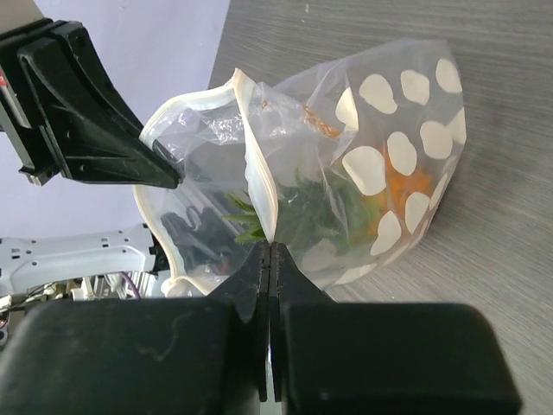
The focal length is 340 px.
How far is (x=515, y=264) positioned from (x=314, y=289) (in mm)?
274

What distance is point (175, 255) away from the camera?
24.8cm

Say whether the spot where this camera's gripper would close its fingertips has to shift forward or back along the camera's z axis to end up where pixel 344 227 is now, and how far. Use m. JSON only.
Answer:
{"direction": "forward", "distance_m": 0.040}

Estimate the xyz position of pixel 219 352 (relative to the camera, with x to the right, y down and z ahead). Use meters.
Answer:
(-0.006, 0.015, 0.036)

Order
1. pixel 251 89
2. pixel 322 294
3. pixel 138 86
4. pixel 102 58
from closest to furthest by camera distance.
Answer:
pixel 322 294 < pixel 251 89 < pixel 102 58 < pixel 138 86

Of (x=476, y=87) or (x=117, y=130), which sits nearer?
(x=117, y=130)

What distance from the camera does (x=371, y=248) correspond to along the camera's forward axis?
21.1 centimetres

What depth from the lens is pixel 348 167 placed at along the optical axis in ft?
0.62

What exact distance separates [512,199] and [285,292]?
0.930 feet

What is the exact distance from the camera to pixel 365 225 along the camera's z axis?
20.0cm

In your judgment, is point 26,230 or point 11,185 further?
point 26,230

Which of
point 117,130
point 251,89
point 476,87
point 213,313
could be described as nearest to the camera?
point 213,313

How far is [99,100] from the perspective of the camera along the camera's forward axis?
23.4 cm

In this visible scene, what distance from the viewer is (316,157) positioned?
0.17m

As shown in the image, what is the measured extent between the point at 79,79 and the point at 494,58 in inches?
13.38

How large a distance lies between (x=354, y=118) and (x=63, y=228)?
0.80 meters

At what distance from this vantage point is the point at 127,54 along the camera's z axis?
2.214 ft

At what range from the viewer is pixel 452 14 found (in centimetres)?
32.9

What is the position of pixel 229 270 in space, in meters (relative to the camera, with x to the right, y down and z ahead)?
(-0.033, 0.043, 0.231)

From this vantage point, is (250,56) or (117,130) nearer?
(117,130)

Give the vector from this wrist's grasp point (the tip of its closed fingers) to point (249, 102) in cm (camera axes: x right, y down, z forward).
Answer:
(-1.1, -7.0, 1.9)

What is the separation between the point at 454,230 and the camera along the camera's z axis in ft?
1.06

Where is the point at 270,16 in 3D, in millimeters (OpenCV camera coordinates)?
(-11, -311, 550)

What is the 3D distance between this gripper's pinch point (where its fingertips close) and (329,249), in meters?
0.05

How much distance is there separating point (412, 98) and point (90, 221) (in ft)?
2.60

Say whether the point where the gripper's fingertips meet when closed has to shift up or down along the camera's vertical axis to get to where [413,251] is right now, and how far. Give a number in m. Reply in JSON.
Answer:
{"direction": "down", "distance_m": 0.028}

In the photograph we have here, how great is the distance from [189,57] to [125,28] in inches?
5.49
